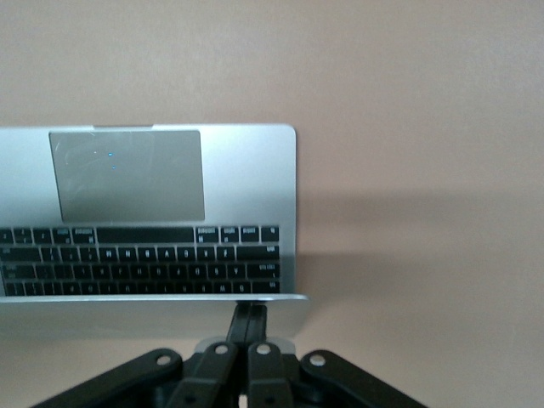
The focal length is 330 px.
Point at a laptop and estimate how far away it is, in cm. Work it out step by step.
Pixel: (155, 212)
Edge pixels: (146, 126), (149, 298)
Size in pixels = sqrt((149 - 146)^2 + (298 - 126)^2) = 172 px
Real size: about 16.8 cm
Depth = focal length * real size / size in pixels = 330 * 16.8 / 172 = 32.2 cm
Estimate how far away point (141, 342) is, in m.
0.344
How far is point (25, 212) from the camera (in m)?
0.313
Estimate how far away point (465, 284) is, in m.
0.331
